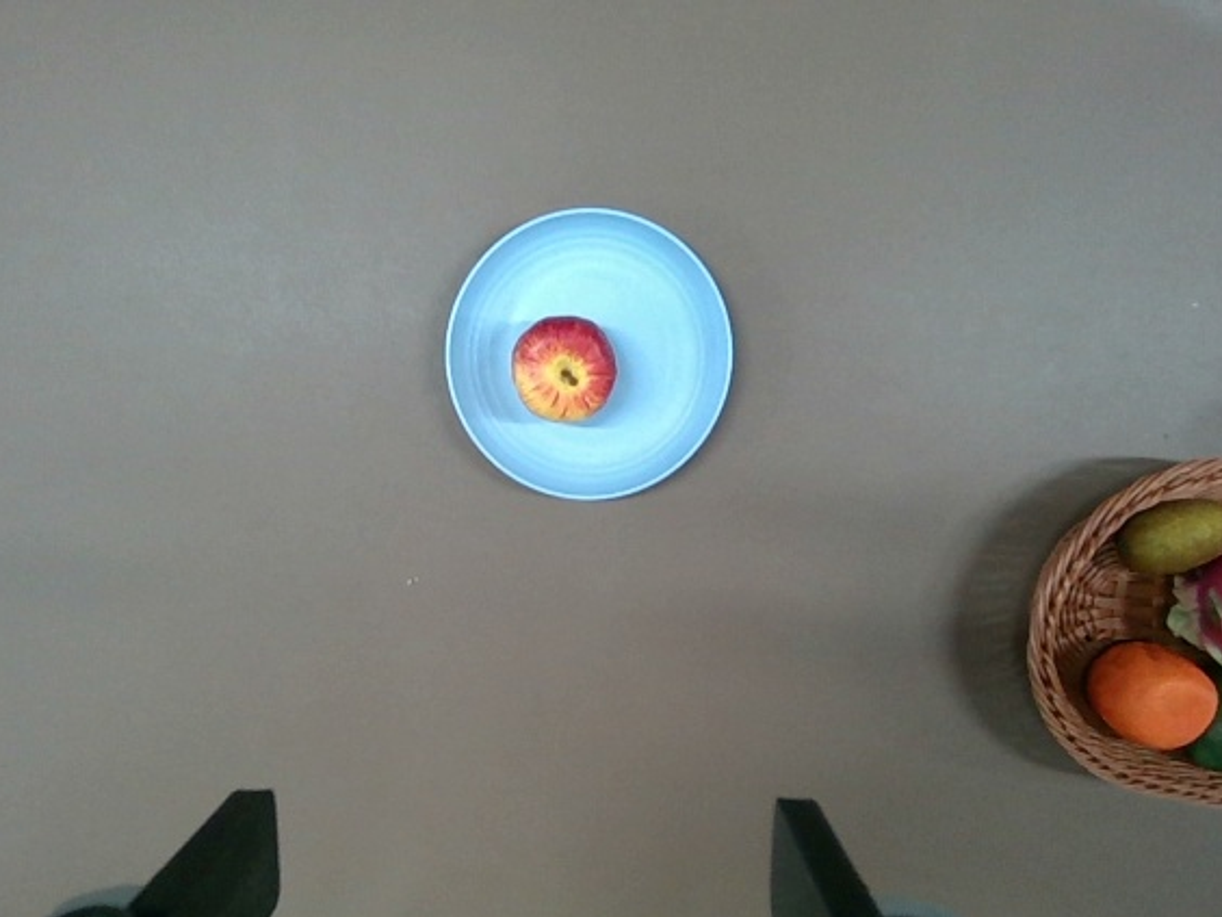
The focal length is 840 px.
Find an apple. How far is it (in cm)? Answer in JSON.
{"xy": [564, 356], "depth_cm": 54.1}
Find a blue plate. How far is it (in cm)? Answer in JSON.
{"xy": [603, 265], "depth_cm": 58.6}
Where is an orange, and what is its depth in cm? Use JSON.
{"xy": [1147, 692], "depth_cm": 56.9}
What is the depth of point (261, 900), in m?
0.144
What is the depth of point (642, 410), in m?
0.604
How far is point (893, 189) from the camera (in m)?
0.583
